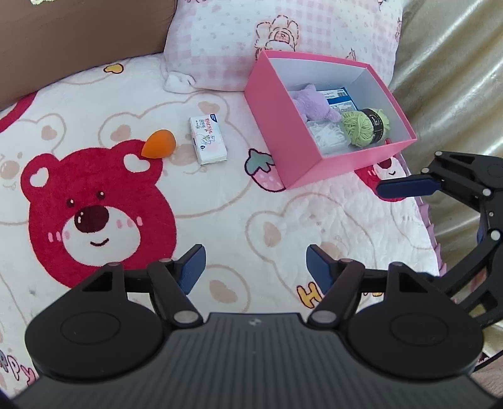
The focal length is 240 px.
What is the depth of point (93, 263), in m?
0.24
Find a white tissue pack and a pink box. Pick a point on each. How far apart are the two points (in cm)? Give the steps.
White tissue pack: at (207, 139), depth: about 34.5 cm
Pink box: at (292, 138), depth: about 31.8 cm
Gap in the image plane: about 12.4 cm
Depth gap = 34.5 - 31.8 = 2.7 cm
Distance = sqrt(gap in the image plane^2 + depth gap^2) = sqrt(12.4^2 + 2.7^2) = 12.7 cm
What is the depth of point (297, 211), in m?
0.37
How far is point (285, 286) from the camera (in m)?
0.32
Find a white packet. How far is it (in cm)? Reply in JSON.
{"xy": [327, 138], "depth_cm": 40.7}
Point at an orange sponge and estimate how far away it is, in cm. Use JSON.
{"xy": [159, 144], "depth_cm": 30.8}
